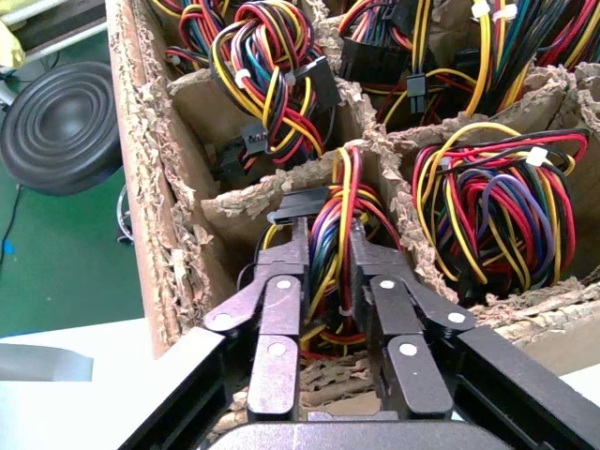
Q1. the spot at pixel (83, 262) or the spot at pixel (327, 400) nearer to camera
Return JSON.
A1. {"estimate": "spot at pixel (327, 400)"}

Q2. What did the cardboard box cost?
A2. I can't tell its price from a photo.

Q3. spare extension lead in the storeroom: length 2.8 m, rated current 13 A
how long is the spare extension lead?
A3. 2.8 m

Q4. Are the camera and the spot at pixel (238, 200) separated by more than 0.3 metres? Return JSON.
A4. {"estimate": false}

Q5. Distance between the spot at pixel (72, 77) and the spot at pixel (83, 262) please
Give it in m. Return JSON.
A5. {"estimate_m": 0.683}

Q6. If you measured straight from the spot at pixel (423, 273) to the torn cardboard box at (145, 179) with a ruler, what would you get? Give it in m. Return JSON.
A6. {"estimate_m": 0.124}

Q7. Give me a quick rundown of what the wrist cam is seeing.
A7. The gripper is reaching down into a worn cardboard box split into compartments, each holding bundled multicoloured cables with dark connectors. Its jaws are around one of the bundles. Off to the left there's a green surface with a round black object on it.

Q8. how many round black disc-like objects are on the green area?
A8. There's one.

